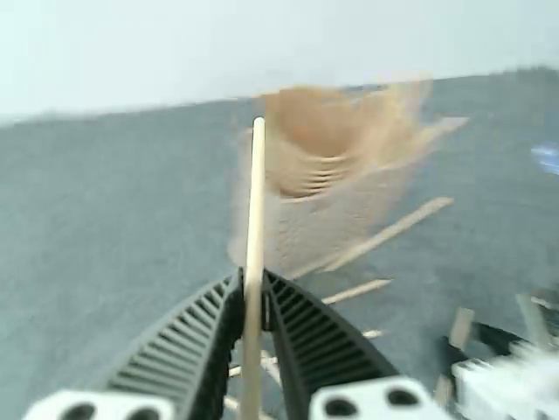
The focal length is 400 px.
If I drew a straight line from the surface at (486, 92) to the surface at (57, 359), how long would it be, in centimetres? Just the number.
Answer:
60.5
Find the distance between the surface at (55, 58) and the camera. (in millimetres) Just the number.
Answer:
478
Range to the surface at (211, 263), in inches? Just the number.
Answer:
14.9
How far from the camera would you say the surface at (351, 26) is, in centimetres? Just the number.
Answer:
54.9
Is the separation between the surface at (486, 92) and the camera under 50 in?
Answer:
Yes
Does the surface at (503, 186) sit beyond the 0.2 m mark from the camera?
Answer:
Yes
